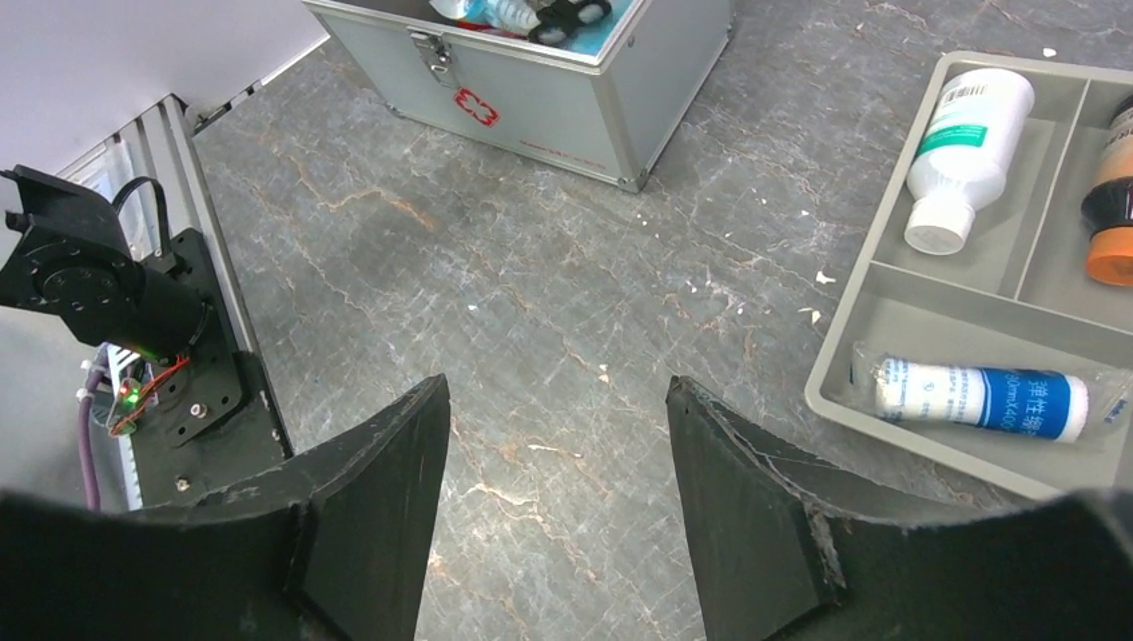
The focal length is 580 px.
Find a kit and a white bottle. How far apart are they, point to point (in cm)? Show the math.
Kit: at (533, 95), depth ≈ 35.4 cm
White bottle: at (969, 154), depth ≈ 29.7 cm
Gap in the image plane ≈ 23.5 cm
Depth gap = 35.4 - 29.7 = 5.7 cm
Distance = √(gap in the image plane² + depth gap²) = √(23.5² + 5.7²) = 24.2 cm
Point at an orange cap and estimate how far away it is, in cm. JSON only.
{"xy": [1112, 258], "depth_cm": 27.5}
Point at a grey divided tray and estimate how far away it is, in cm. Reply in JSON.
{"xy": [855, 334], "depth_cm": 32.3}
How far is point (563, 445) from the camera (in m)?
0.349
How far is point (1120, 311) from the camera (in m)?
0.291
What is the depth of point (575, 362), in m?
0.367
